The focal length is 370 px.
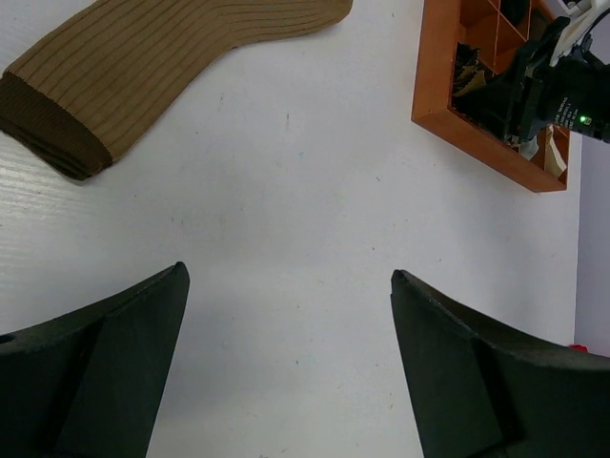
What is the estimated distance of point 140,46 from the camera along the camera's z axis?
0.839ft

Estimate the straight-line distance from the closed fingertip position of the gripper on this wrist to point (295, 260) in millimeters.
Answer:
194

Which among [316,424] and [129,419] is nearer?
[129,419]

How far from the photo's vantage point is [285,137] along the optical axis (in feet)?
1.109

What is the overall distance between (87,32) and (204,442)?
30.3 centimetres

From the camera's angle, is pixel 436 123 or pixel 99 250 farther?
pixel 436 123

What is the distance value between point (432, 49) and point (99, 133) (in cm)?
37.9

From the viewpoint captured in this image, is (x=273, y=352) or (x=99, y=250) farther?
(x=273, y=352)

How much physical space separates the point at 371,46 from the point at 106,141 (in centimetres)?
29.8

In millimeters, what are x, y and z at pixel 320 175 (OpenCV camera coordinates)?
(17, -54, 362)

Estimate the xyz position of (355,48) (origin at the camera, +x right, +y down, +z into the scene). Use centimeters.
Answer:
(5.4, -19.3, 39.1)

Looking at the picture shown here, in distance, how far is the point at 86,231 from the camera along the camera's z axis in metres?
0.244

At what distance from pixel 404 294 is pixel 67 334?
0.327 ft

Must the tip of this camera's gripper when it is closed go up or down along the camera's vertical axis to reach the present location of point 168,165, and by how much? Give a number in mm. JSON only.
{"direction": "up", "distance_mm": 67}

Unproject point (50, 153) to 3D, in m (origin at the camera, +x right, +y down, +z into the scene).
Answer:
(-0.152, -0.047, 0.221)

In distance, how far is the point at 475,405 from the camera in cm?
7.6

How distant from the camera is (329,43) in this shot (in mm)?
370

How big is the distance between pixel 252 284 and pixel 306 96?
0.182 m

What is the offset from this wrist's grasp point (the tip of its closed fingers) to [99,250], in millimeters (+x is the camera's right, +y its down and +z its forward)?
(-131, -5, 99)

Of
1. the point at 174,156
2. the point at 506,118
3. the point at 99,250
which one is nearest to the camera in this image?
the point at 99,250

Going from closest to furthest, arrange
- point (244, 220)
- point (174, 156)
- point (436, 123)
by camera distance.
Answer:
point (174, 156), point (244, 220), point (436, 123)

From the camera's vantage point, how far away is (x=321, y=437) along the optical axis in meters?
0.359

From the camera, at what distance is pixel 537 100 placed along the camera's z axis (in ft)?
1.131

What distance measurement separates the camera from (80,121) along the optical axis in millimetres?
233

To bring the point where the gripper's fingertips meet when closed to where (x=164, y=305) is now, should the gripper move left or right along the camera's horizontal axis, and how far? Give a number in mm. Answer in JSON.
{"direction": "left", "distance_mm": 41}

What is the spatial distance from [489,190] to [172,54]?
46.9cm

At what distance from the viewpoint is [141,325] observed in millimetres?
107
